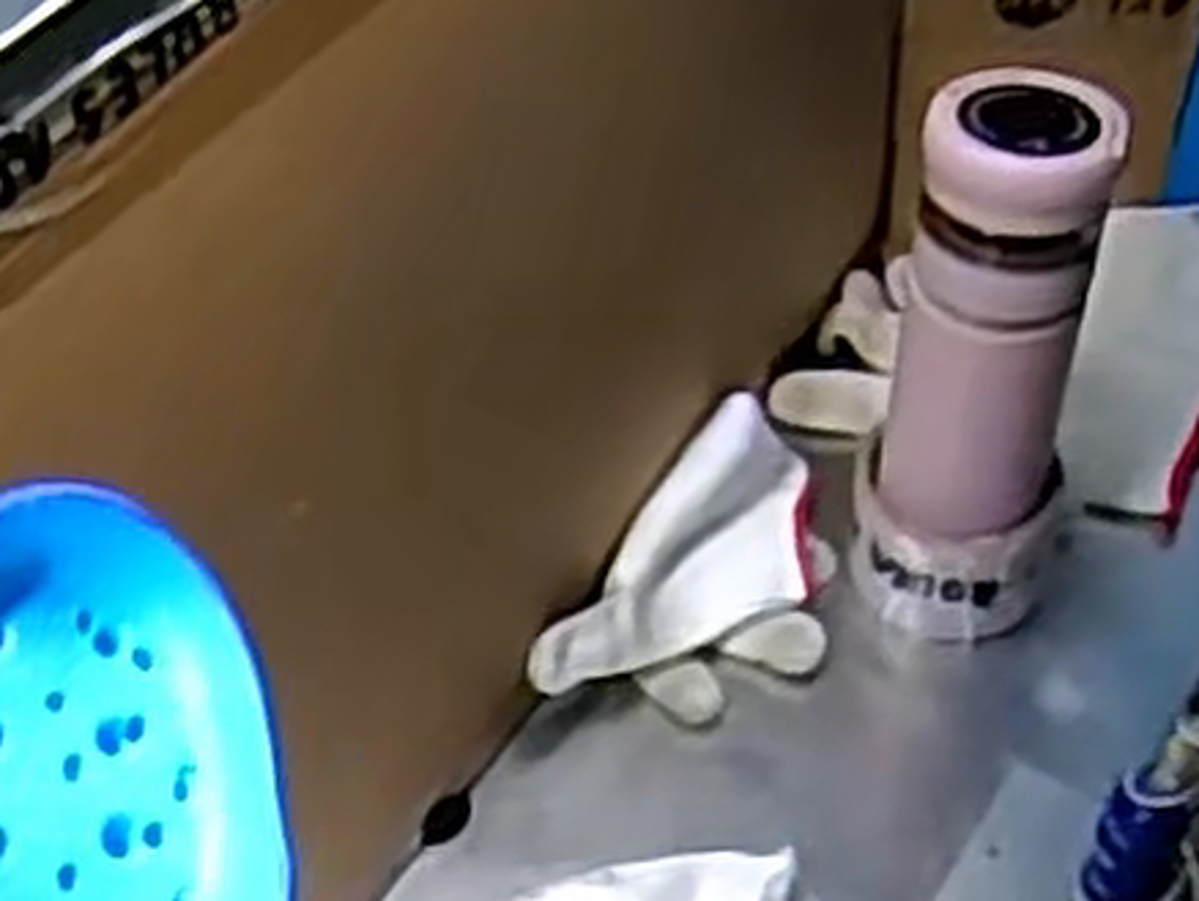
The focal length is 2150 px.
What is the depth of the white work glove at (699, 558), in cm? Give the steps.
Edges: (761, 405), (537, 693)
Real size ≈ 14.9 cm
Size in the image = sqrt((761 - 537)^2 + (693 - 405)^2) = 365 px
Distance = focal length * real size / size in the image = 2150 * 14.9 / 365 = 87.8 cm
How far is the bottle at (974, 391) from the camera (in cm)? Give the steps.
Edges: (1036, 68), (926, 639)
Real size ≈ 22.4 cm
Size in the image = sqrt((1036 - 926)^2 + (639 - 68)^2) = 581 px
Distance = focal length * real size / size in the image = 2150 * 22.4 / 581 = 82.9 cm
